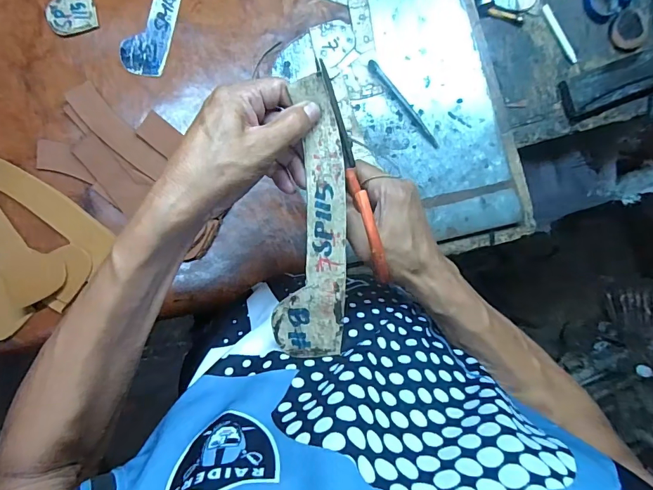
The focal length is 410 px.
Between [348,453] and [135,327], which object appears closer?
[348,453]

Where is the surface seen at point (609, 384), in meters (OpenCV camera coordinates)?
(0.949, 0.470, 1.503)

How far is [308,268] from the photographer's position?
1.038ft

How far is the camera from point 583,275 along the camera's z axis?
154.8cm

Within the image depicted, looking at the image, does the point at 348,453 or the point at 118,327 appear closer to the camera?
the point at 348,453

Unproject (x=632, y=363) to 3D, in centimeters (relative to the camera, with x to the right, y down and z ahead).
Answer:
(96.2, 37.4, 141.3)

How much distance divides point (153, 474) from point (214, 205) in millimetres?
164

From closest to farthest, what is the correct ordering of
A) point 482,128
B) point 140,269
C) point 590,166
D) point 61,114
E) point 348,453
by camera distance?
point 348,453 < point 140,269 < point 61,114 < point 482,128 < point 590,166

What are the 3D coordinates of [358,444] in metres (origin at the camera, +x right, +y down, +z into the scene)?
(0.015, 0.103, 0.220)

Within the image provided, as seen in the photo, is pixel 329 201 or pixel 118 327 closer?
pixel 118 327

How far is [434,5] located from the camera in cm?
52.5

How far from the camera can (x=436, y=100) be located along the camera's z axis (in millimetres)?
519

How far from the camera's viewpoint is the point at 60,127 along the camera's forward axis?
443mm

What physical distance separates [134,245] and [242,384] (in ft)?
0.416

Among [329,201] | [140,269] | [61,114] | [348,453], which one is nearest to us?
[348,453]

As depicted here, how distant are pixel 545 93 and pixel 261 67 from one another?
38.0 cm

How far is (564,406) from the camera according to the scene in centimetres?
35.7

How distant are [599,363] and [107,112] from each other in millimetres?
1636

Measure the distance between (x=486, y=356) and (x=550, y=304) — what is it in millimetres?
1356

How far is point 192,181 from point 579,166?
0.991 m

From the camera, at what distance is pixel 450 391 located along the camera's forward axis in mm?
300

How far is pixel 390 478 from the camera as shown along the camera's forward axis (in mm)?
215

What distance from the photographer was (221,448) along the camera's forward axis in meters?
0.231
